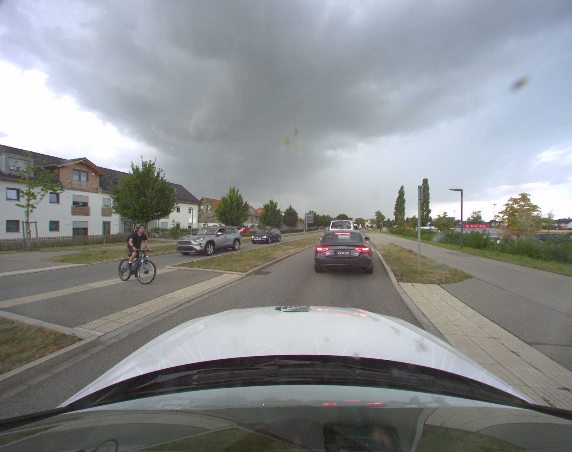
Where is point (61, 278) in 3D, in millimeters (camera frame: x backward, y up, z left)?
(-6652, -1659, 7103)

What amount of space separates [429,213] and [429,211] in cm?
74

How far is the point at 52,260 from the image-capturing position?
10764mm

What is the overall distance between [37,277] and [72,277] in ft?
4.02

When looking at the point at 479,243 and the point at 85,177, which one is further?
the point at 85,177

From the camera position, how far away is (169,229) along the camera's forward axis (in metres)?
30.7

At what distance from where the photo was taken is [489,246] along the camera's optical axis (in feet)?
58.8

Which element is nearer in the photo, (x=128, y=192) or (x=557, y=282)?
(x=557, y=282)

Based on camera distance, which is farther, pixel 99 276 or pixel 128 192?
pixel 128 192

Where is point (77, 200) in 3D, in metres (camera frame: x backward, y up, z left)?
(-24.03, 2.67, 23.82)

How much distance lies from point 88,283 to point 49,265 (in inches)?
221

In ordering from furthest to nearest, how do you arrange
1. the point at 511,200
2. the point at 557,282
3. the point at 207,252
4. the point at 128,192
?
the point at 511,200 > the point at 128,192 > the point at 207,252 > the point at 557,282

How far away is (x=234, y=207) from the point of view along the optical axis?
26.5m

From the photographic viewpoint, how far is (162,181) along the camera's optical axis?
1681 centimetres

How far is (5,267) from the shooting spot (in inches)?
349

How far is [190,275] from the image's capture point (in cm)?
676

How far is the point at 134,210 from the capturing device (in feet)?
51.1

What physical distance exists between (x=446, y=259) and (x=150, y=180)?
63.0 ft

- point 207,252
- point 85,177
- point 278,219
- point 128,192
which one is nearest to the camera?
point 207,252

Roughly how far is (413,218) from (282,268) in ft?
149

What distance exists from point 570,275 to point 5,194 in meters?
36.5

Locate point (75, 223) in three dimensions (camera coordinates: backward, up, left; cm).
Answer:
(-2386, 17, 2396)

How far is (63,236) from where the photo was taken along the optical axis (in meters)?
22.9
